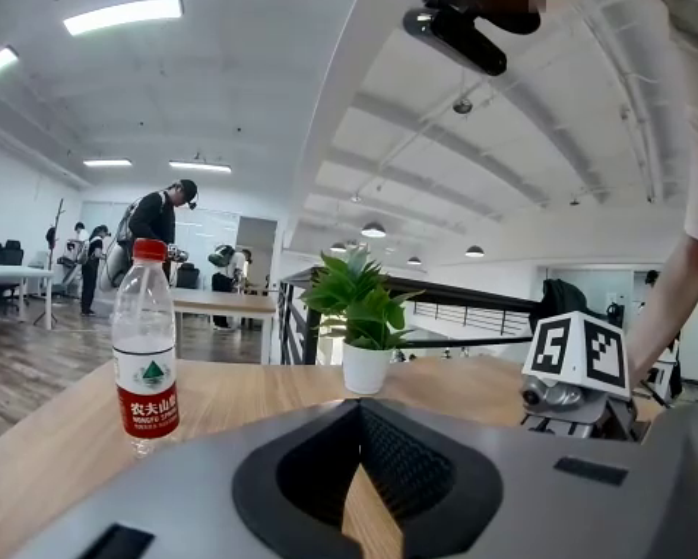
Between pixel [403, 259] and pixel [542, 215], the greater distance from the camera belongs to pixel [403, 259].
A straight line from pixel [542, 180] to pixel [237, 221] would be 23.2 ft long.
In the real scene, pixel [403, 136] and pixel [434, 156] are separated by 2.8 ft, point to point.
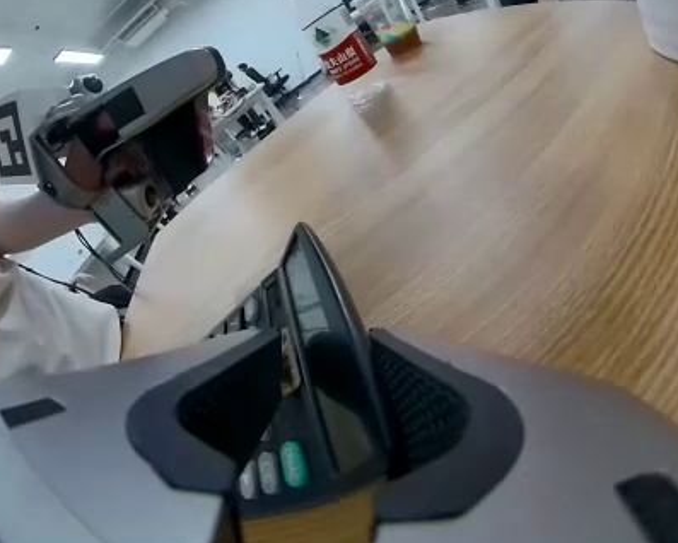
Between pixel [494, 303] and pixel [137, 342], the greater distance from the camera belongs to pixel [137, 342].
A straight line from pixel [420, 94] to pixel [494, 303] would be 0.8 ft long.
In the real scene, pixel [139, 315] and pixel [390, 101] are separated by 1.5 ft, point to point.
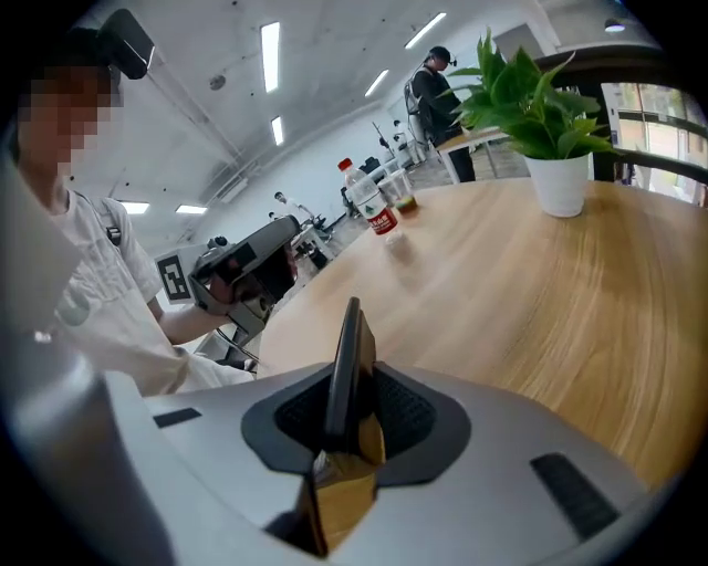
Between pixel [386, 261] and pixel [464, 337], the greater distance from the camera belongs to pixel [386, 261].
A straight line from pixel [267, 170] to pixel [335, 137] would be 7.6 ft long.
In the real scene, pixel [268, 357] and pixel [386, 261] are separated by 1.3 ft, point to point.
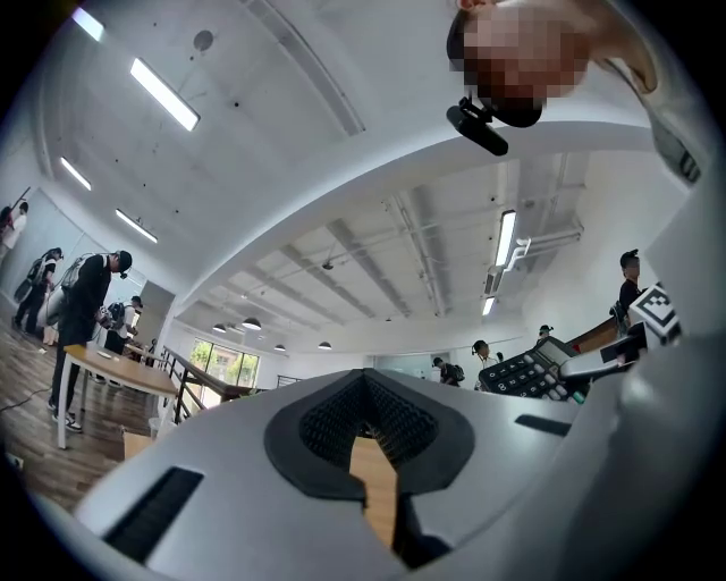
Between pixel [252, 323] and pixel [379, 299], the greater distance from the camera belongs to pixel [379, 299].
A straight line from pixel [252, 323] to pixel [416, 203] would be 15.4 ft long.
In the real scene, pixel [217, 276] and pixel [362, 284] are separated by 12.3 ft, point to point.
